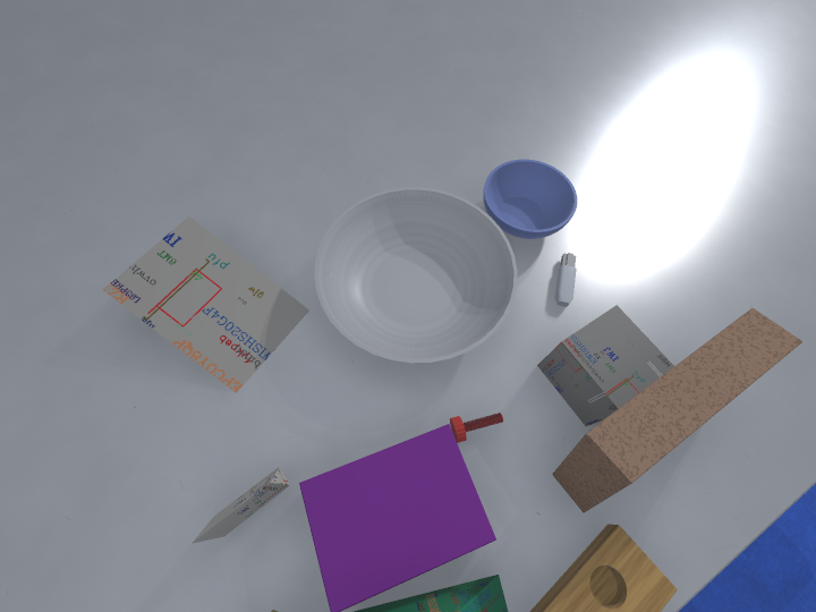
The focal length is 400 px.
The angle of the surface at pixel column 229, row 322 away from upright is 74°.
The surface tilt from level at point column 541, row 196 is 39°.
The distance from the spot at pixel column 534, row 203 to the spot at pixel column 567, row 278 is 0.09 m.
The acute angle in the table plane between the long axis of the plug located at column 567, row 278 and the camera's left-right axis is 75°.
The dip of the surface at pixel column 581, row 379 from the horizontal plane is 90°.
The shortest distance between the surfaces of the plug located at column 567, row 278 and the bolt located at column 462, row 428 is 0.12 m.
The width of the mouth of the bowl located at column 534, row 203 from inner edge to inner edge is 0.08 m.
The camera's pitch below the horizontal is 64°.
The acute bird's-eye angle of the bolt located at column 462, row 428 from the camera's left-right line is 15°.
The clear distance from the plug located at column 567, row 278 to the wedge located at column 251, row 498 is 0.27 m.
